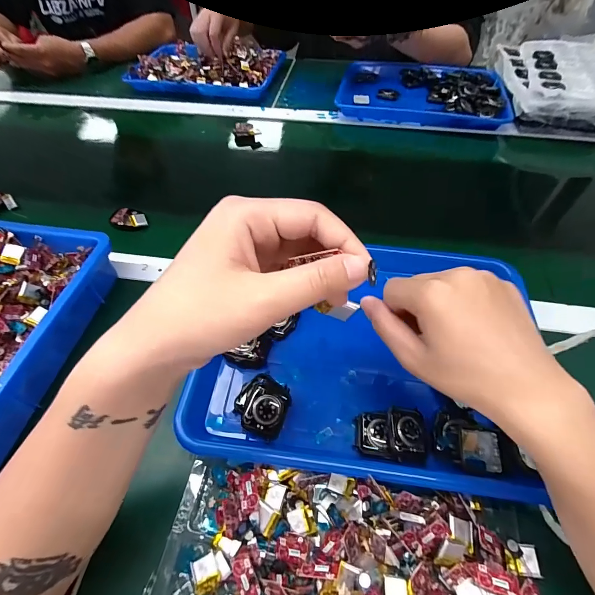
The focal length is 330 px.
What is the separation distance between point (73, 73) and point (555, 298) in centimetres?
137.5

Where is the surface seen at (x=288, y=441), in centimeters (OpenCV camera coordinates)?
(-0.7, 12.4, 28.7)

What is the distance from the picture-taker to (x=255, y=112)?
2.290ft

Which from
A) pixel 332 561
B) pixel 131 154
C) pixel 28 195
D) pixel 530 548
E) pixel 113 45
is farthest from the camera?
pixel 131 154

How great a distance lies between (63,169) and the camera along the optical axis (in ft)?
4.26

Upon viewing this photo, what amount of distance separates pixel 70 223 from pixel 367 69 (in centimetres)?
126.8

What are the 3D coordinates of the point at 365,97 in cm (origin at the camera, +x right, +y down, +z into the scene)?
(14.2, -41.9, 69.9)

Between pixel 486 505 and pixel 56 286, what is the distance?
0.45m

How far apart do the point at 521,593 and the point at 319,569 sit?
0.14 meters

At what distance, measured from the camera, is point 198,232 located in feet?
0.49

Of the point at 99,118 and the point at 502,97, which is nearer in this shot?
the point at 502,97

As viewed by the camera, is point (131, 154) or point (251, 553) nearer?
point (251, 553)

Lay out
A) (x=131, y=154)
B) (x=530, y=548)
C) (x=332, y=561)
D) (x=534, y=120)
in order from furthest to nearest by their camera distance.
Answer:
1. (x=131, y=154)
2. (x=534, y=120)
3. (x=530, y=548)
4. (x=332, y=561)

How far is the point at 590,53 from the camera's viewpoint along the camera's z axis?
2.312ft

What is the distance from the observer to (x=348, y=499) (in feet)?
0.87

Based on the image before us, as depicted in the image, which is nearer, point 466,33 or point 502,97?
point 502,97

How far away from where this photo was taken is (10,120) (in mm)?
1116

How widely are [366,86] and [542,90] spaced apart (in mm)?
334

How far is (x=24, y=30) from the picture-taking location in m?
0.98

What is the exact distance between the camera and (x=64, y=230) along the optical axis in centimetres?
41.0

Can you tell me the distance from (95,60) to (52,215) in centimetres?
71.9

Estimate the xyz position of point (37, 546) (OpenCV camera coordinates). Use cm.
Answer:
(-14.2, 13.7, 18.3)

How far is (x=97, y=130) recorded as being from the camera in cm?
127.8
